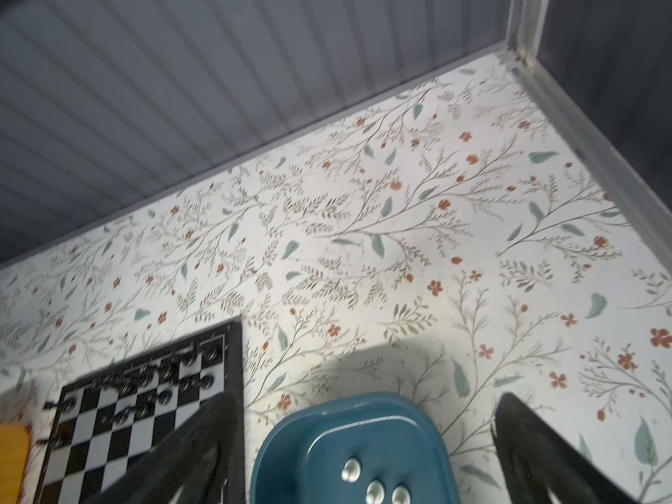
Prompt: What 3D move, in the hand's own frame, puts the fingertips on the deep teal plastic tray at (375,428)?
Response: Right by 1.3 centimetres, down by 18.7 centimetres, forward by 11.3 centimetres.

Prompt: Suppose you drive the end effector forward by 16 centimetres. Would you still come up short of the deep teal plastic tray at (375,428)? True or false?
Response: False.

